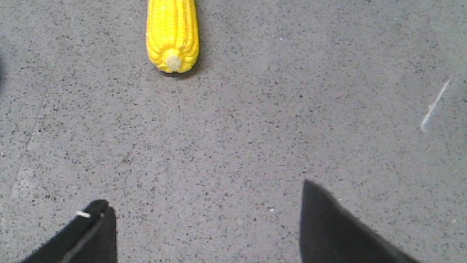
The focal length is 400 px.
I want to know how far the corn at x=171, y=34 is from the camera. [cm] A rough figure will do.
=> 36 centimeters.
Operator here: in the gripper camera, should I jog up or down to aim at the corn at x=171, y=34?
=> Up.
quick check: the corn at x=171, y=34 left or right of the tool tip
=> Left.
